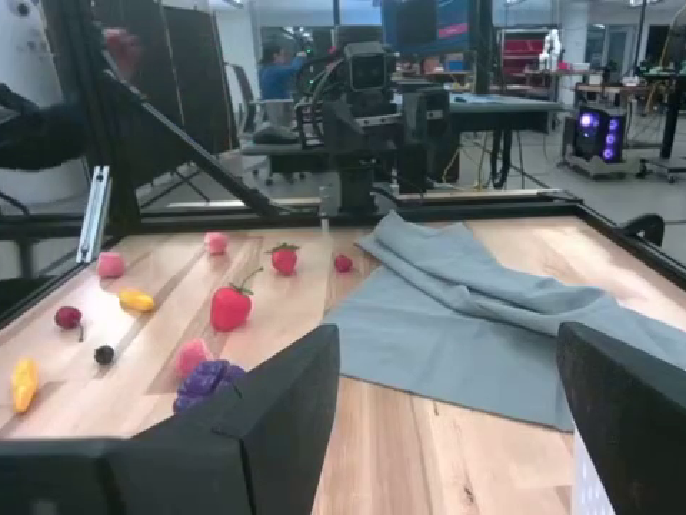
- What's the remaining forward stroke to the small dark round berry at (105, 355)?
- 0.25 metres.
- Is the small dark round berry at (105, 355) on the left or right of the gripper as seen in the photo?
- Left.
